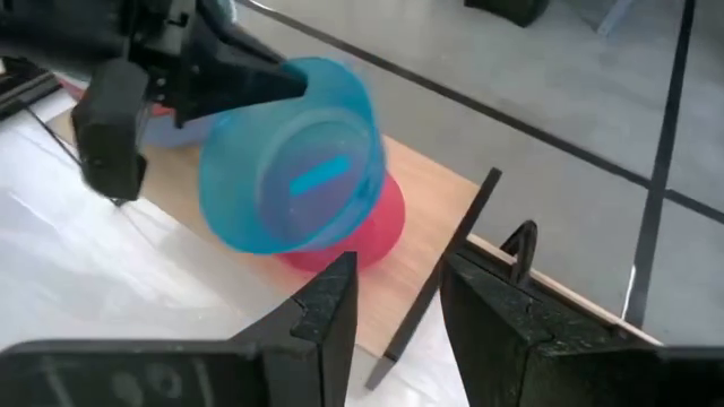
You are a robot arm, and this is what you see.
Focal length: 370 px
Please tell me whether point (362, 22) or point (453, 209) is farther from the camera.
Point (362, 22)
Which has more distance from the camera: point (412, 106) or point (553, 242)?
Point (412, 106)
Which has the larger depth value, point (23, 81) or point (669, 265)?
Point (669, 265)
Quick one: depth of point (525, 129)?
1.82 metres
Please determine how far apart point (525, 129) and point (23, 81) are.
1.83 metres
